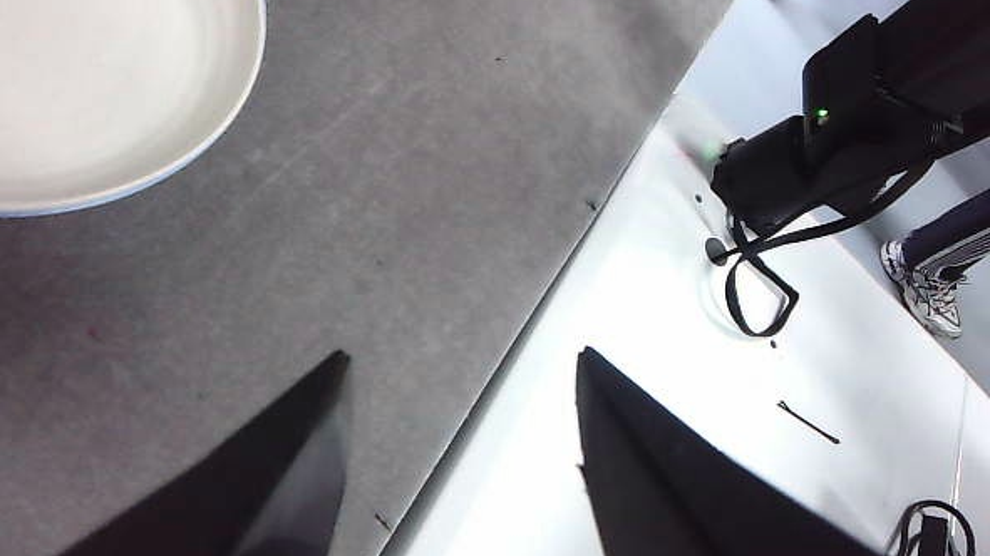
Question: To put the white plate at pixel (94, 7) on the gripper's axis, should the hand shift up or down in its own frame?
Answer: up

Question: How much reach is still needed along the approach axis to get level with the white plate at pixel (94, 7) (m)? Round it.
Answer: 0.21 m

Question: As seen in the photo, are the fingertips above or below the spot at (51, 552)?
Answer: above

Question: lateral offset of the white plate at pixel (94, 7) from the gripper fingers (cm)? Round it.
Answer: left by 15 cm

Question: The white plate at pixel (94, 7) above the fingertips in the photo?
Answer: yes

